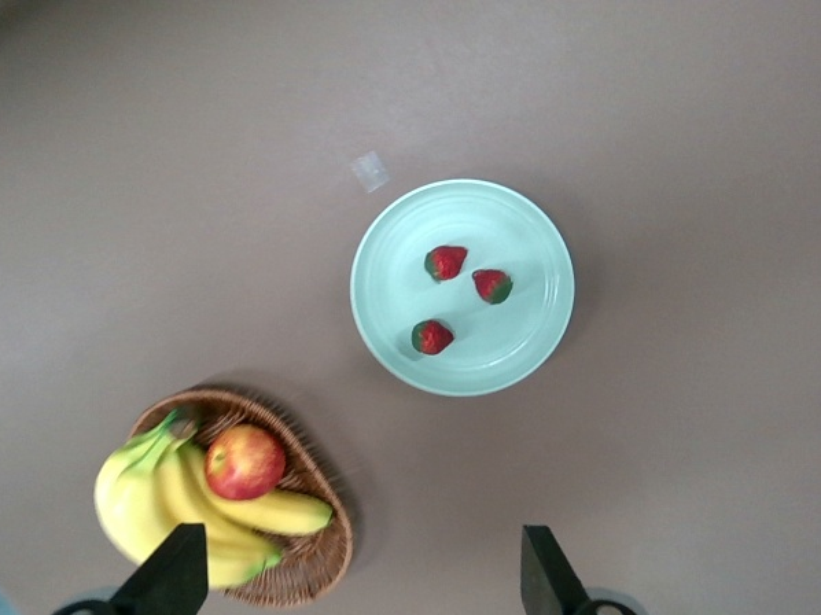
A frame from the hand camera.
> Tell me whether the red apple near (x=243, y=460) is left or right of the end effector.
Left, judging by the image.
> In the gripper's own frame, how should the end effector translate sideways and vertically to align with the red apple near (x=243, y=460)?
Go 13.7 cm to the left and 8.5 cm down.
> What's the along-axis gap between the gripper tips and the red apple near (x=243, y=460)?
Approx. 33.0 cm.
